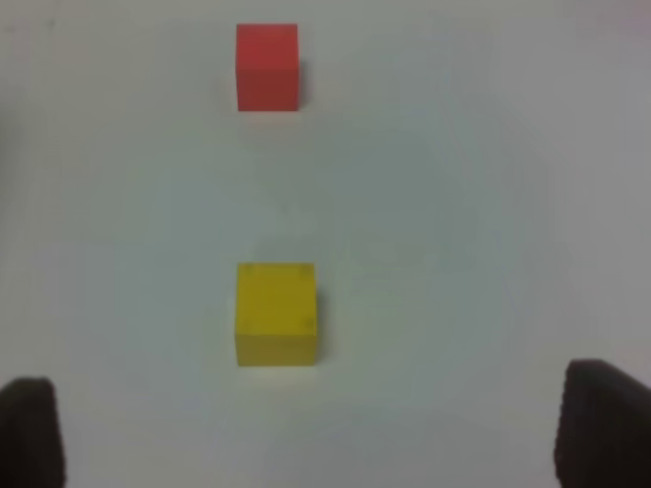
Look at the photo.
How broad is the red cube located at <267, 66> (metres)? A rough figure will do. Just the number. 0.04
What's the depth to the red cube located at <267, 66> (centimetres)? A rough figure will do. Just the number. 44
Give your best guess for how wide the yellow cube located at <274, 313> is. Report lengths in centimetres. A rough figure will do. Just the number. 4
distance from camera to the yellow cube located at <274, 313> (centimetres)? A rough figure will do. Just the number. 35
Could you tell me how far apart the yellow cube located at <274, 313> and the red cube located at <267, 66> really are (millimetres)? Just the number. 168
